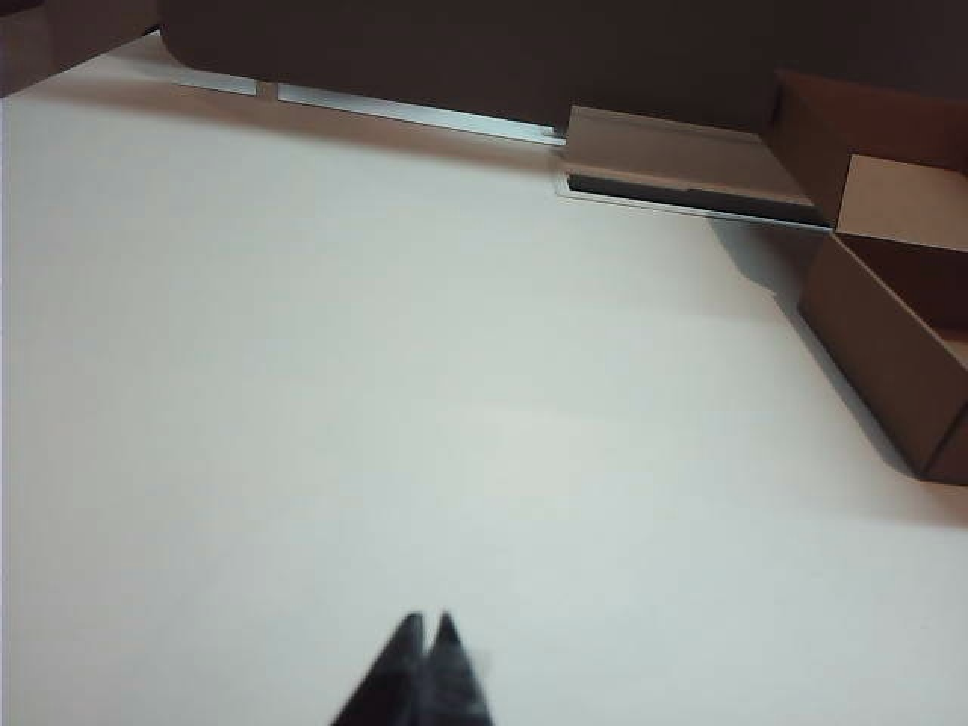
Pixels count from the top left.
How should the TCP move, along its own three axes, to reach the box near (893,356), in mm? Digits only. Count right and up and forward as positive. [+236, -110, +290]
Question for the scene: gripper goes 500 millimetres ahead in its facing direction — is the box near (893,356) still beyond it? no
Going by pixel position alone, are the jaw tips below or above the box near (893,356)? below
